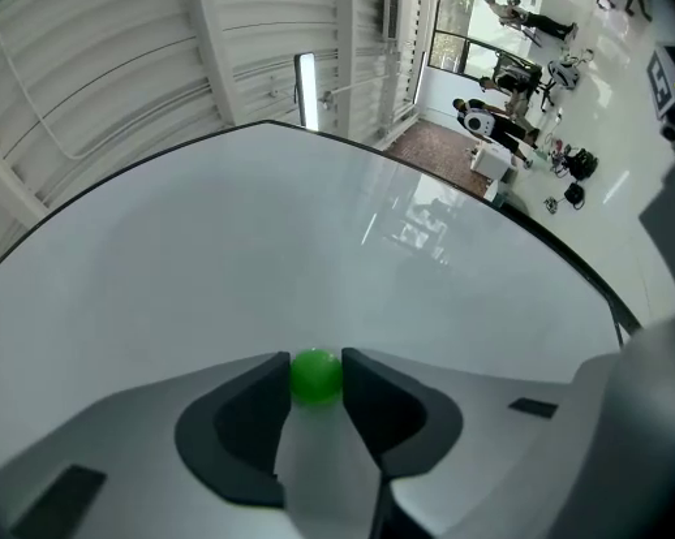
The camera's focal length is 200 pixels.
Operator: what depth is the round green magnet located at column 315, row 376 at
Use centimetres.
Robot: 10.2 centimetres.
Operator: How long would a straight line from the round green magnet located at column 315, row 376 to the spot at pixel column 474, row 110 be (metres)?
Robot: 4.281 metres.
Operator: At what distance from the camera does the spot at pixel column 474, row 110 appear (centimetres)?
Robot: 238.7 centimetres.
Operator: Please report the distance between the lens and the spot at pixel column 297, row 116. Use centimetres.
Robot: 197.0 centimetres.
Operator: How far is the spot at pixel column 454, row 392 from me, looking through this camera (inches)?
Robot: 5.0 inches.
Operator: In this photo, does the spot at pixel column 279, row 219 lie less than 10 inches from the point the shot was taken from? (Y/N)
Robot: Y.
